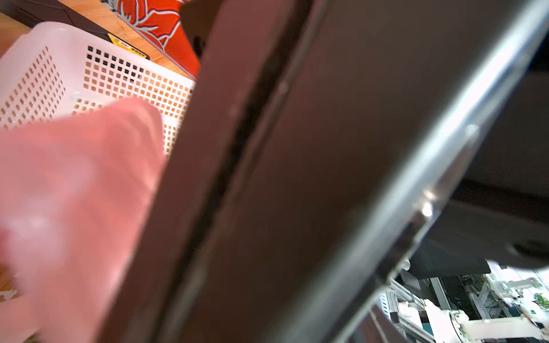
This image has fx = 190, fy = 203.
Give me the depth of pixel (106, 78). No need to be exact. 14 inches
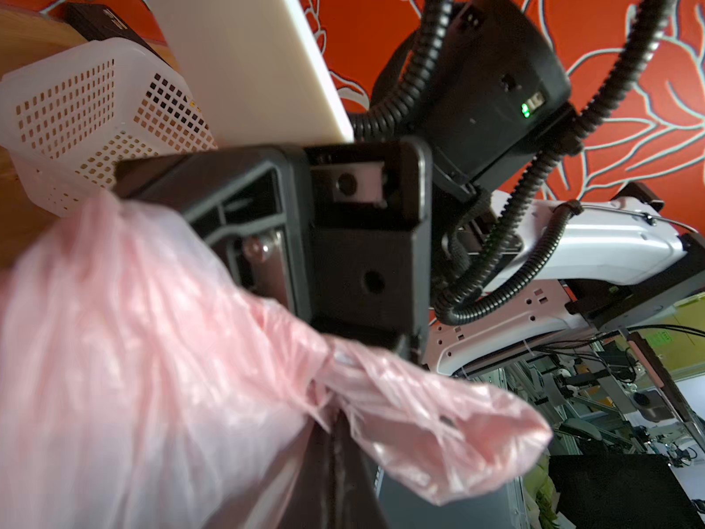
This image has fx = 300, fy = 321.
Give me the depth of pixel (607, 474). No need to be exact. 50 inches
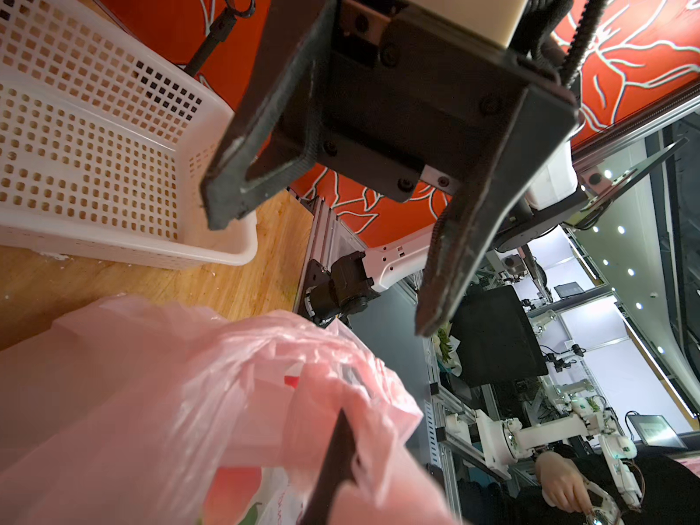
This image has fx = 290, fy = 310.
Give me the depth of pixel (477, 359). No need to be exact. 62 inches
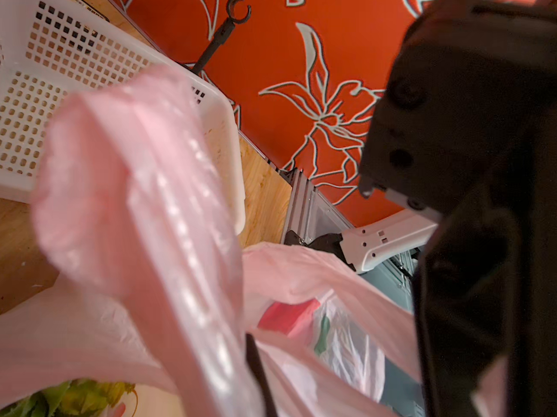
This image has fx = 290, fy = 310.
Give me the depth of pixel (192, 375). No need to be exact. 3 inches
